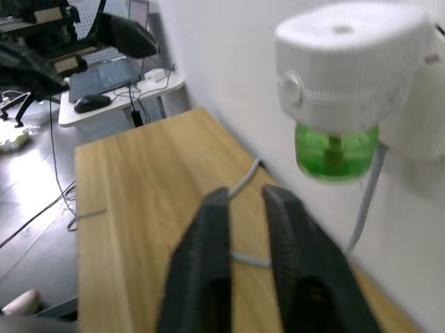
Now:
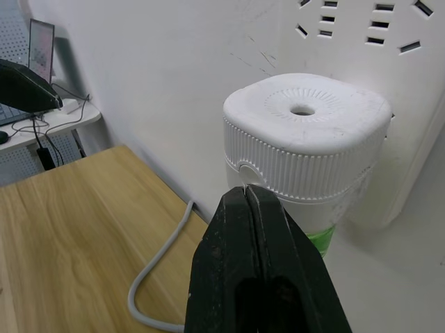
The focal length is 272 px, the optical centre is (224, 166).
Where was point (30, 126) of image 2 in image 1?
[127, 92]
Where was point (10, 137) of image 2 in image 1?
[111, 100]
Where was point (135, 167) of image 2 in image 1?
[211, 127]
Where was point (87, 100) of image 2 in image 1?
[173, 70]
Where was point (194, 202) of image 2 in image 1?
[261, 160]
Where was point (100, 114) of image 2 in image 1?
[183, 82]
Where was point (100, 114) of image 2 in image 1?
[183, 81]
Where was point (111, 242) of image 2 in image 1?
[186, 185]
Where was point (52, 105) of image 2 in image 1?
[149, 50]
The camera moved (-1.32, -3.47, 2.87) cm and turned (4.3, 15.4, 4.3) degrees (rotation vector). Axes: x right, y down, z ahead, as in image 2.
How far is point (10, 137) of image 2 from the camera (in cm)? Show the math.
In image 1: (111, 100)
Lens distortion: too large to triangulate
Estimated depth ≈ 73.1 cm
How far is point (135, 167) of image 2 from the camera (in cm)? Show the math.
In image 1: (211, 127)
Lens distortion: small
Without the rotation = (211, 127) rotated by (-4.3, -15.4, -4.3) degrees = (133, 150)
Parallax in y = 150 - 167 = -17 px
Pixels from centre = 150 - 166 = -16 px
Depth = (focal length * move down - pixels from centre * move ahead) / parallax = (272 * (-3.47) - (-16) * 2.87) / (-17) = (-943.84 - (-45.92)) / (-17) = -897.92 / (-17) = 52.8 cm
